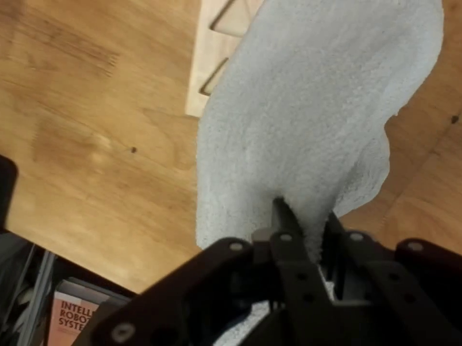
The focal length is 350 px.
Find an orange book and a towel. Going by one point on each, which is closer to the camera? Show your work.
Orange book: at (78, 296), depth ≈ 82.6 cm
Towel: at (330, 64), depth ≈ 14.3 cm
Compare the depths: 14.3 < 82.6
Closer: towel
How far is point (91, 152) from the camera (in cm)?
32.8
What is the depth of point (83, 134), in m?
0.323
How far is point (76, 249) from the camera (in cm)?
36.6
